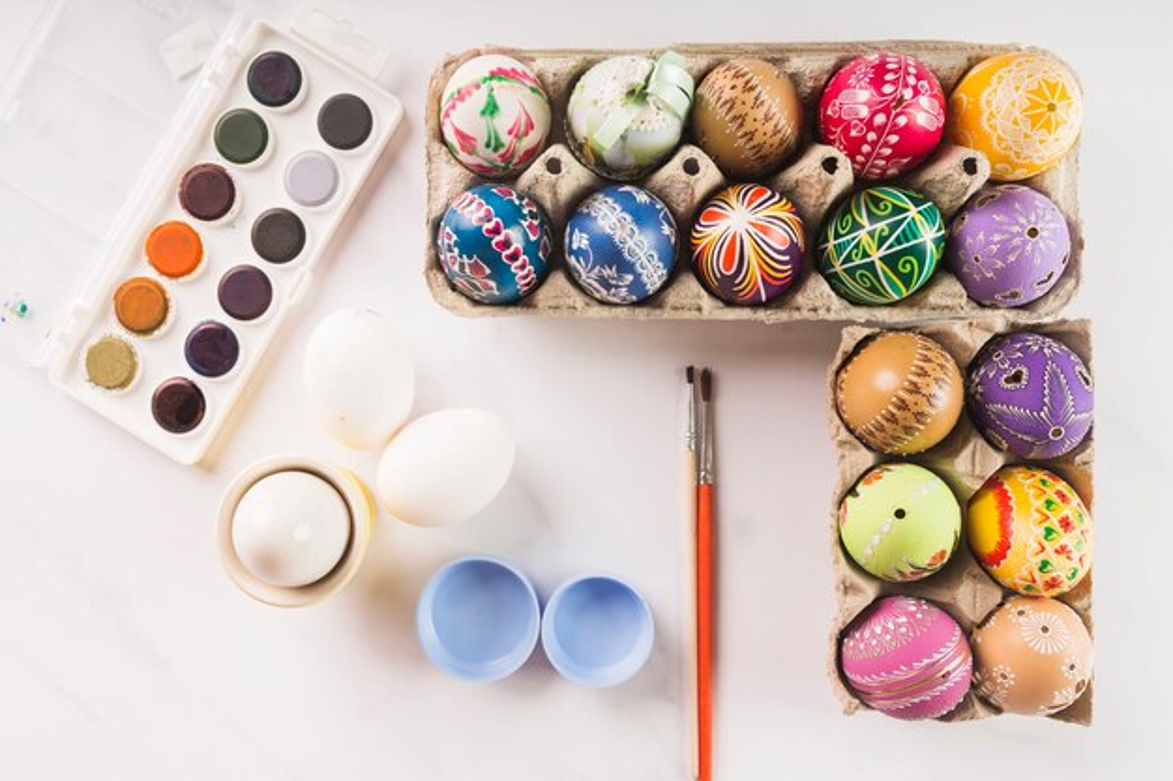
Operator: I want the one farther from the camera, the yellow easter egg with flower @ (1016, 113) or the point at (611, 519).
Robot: the point at (611, 519)
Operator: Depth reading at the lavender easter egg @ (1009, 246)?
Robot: 48.2 cm
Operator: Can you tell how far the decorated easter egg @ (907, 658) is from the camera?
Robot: 47.6 cm
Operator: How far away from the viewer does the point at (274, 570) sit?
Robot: 49.6 cm
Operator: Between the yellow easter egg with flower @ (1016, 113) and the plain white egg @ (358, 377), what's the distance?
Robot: 26.9 cm
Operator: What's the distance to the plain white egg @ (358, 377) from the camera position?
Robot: 49.6 cm
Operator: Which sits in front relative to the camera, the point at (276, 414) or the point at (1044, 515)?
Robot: the point at (1044, 515)
